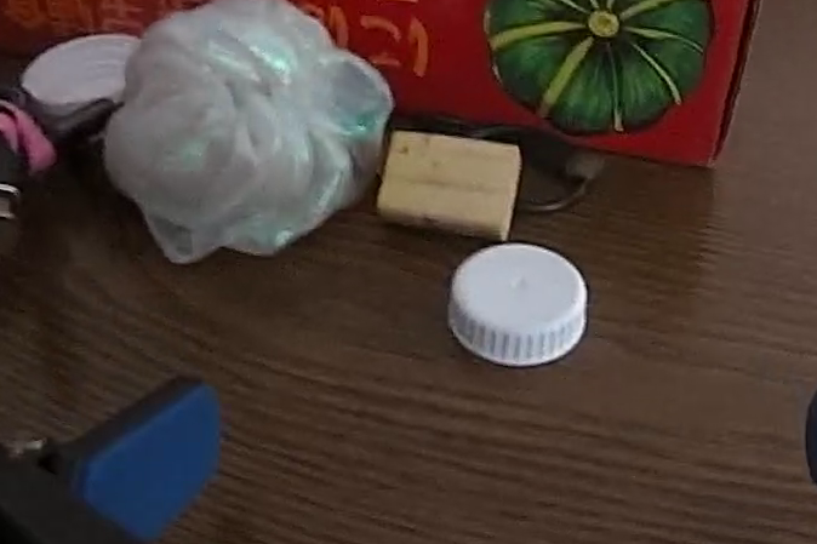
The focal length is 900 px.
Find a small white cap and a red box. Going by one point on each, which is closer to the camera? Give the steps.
Small white cap: pixel (515, 296), depth ~ 19.5 cm
Red box: pixel (596, 28), depth ~ 23.3 cm
Depths: 19.5 < 23.3
Closer to the camera: small white cap
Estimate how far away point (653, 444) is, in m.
0.177
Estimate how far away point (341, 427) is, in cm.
17.6
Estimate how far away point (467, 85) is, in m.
0.254
